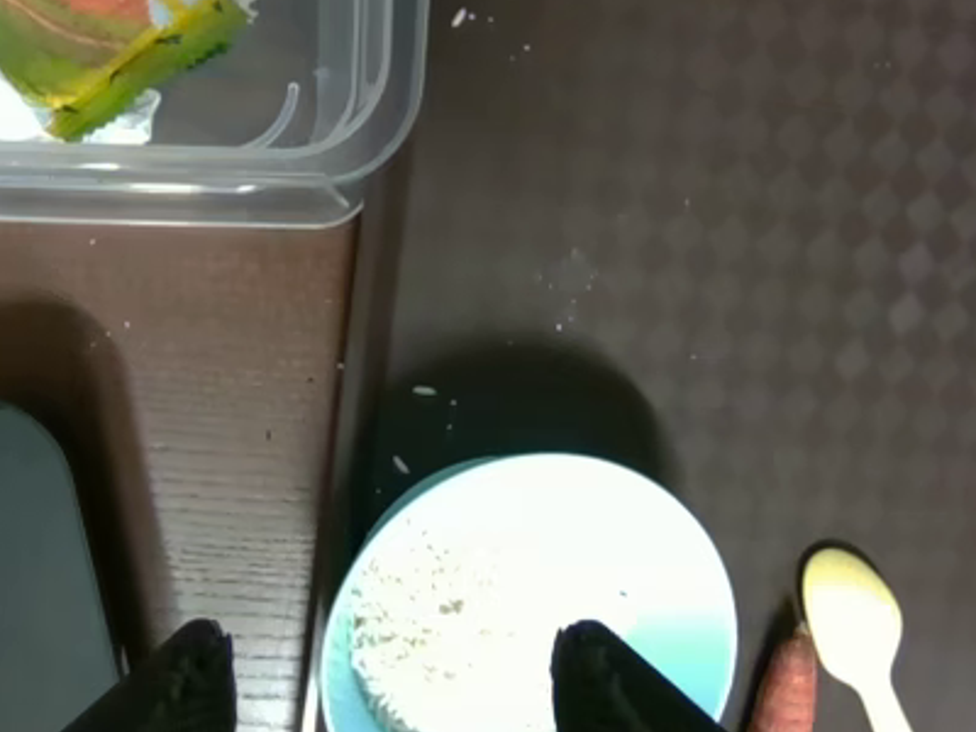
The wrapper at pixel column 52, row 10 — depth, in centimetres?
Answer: 18.1 cm
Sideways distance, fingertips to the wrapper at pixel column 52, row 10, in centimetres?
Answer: 7.7 cm to the left
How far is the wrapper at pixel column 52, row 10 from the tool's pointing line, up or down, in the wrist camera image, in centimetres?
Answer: 6.9 cm up
